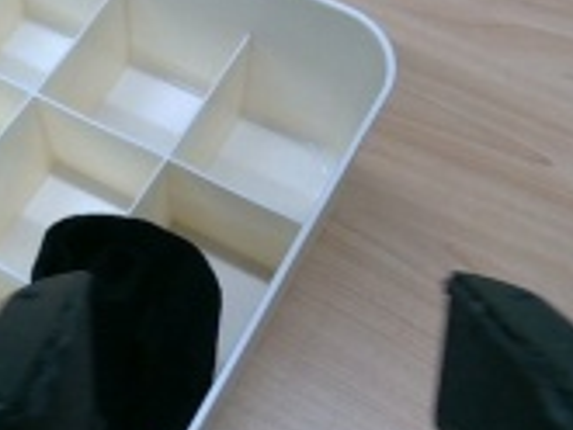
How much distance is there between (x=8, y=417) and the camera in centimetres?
6.5

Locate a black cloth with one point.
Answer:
(154, 334)

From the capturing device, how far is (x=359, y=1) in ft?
1.22

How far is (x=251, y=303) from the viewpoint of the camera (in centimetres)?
29.4

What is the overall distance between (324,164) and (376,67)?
0.07 m

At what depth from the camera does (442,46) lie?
1.188 ft

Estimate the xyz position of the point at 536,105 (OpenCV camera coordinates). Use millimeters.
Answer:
(108, -47, 351)

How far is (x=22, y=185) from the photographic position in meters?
0.29

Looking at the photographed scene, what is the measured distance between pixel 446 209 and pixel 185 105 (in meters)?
0.12

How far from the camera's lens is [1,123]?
310 millimetres

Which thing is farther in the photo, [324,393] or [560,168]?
[560,168]

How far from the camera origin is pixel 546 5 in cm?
37.7

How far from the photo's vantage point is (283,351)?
28.9 cm

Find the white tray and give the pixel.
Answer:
(349, 140)

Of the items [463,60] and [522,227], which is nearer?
[522,227]

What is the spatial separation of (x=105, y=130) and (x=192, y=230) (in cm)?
5.8

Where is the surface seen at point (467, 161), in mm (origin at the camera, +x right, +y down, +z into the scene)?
(76, -22, 335)

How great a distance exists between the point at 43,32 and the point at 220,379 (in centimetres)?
21.3

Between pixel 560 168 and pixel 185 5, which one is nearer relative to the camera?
pixel 185 5
